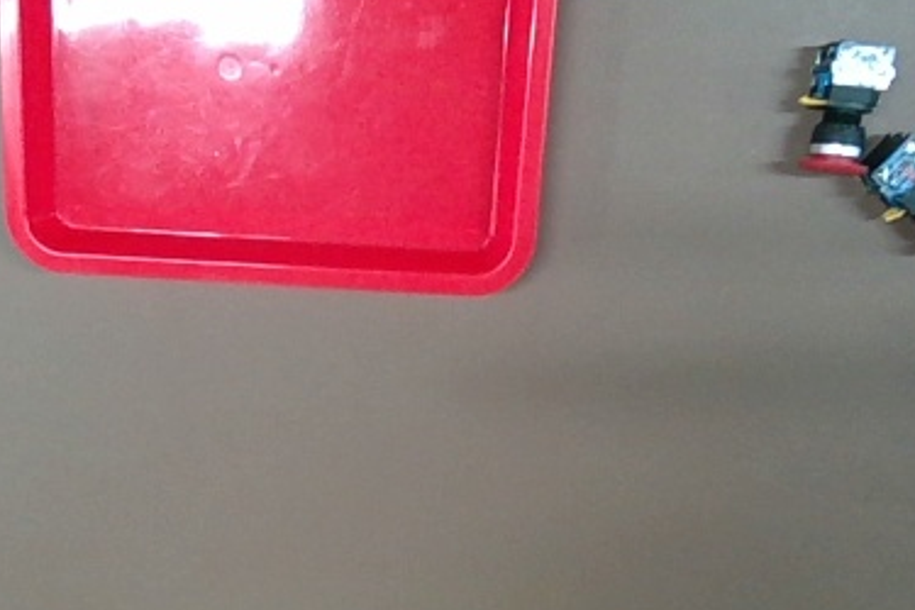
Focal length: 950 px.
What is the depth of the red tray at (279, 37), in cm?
57.3
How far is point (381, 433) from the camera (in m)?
0.651
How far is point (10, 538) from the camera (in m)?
0.685
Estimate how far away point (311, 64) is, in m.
0.593
